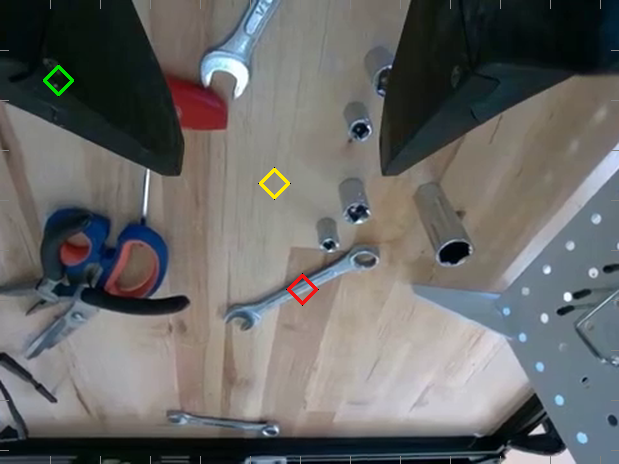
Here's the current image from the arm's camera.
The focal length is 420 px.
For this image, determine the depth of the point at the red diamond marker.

About 326 mm

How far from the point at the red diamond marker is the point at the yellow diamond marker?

About 98 mm

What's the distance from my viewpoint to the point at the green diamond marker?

About 63 mm

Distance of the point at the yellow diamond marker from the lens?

About 265 mm

